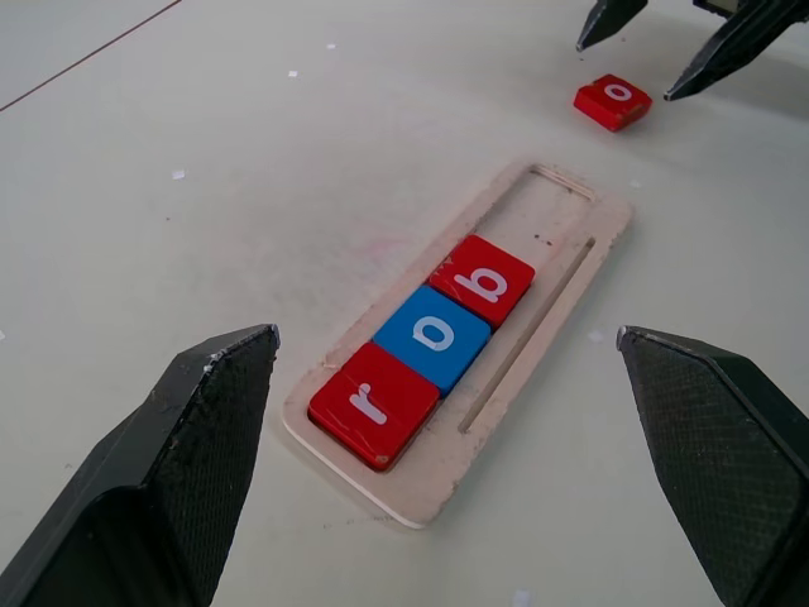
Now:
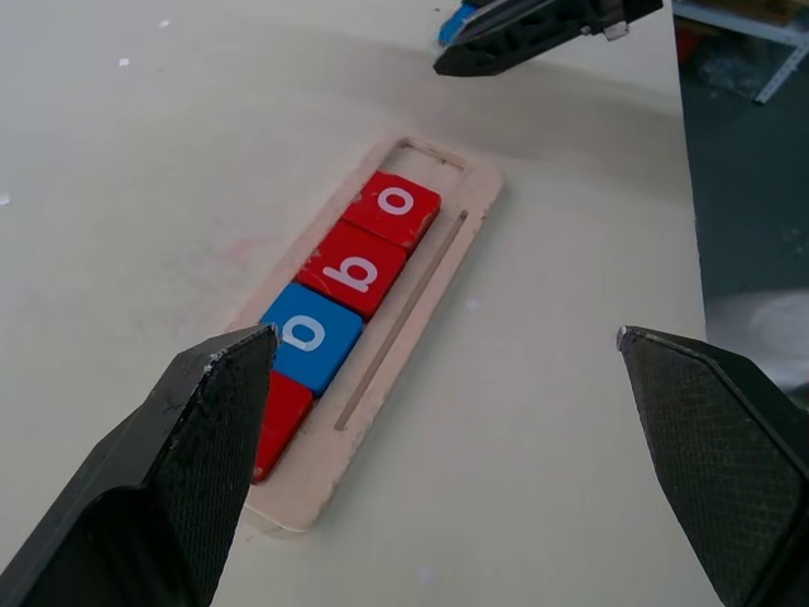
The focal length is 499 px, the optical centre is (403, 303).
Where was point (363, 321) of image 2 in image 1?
[491, 330]
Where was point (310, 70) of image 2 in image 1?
[446, 95]
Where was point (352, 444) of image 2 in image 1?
[474, 448]
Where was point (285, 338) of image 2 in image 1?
[415, 336]
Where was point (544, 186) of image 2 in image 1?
[673, 223]
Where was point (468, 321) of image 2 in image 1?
[593, 345]
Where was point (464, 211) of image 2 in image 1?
[592, 239]
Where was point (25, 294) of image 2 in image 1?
[180, 266]
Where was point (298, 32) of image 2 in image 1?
[437, 61]
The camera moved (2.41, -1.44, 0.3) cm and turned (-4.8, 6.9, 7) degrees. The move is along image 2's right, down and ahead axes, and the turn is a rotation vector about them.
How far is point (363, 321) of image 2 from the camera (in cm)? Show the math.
Same point in image 1: (491, 330)
Lens distortion: small
With the camera's turn undone = (491, 330) rotated by (4.8, -6.9, -7) degrees = (430, 281)
Disparity in x = 430 - 363 = 67 px
Pixels from centre = 430 - 403 = 27 px
Depth = (focal length * move right - pixels from centre * move ahead) / disparity = (499 * 2.41 - 27 * 0.3) / 67 = (1202.59 - 8.1) / 67 = 1194.49 / 67 = 17.8 cm
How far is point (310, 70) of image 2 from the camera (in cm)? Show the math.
Same point in image 1: (446, 95)
Lens distortion: small
With the camera's turn undone = (446, 95) rotated by (4.8, -6.9, -7) degrees = (357, 44)
Disparity in x = 357 - 310 = 47 px
Pixels from centre = 357 - 403 = -46 px
Depth = (focal length * move right - pixels from centre * move ahead) / disparity = (499 * 2.41 - (-46) * 0.3) / 47 = (1202.59 - (-13.8)) / 47 = 1216.39 / 47 = 25.9 cm
